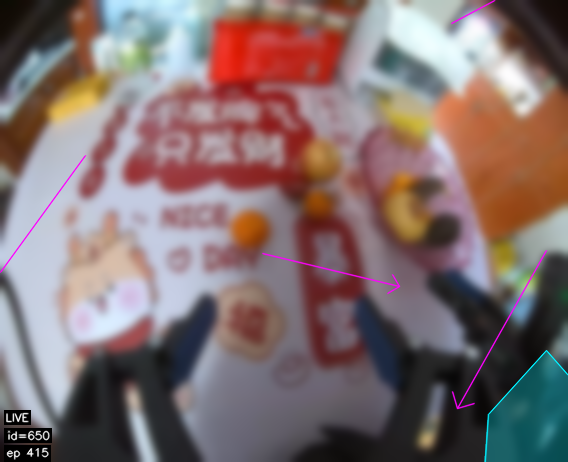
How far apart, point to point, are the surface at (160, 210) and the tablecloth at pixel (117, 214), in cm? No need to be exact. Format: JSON {"answer_cm": 7}
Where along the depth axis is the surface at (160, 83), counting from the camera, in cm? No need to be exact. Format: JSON {"answer_cm": 34}
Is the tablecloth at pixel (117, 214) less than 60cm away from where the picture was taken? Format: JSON {"answer": true}
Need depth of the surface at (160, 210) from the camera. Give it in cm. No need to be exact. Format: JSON {"answer_cm": 26}
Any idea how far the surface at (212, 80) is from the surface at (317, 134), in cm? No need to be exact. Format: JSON {"answer_cm": 26}
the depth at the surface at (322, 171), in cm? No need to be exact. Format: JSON {"answer_cm": 28}
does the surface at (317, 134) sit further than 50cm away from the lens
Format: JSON {"answer": false}
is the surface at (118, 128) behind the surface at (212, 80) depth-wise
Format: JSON {"answer": false}
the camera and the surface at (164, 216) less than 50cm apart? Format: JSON {"answer": true}
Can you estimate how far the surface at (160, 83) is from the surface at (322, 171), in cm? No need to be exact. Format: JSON {"answer_cm": 43}
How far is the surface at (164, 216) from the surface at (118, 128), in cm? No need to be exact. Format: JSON {"answer_cm": 24}
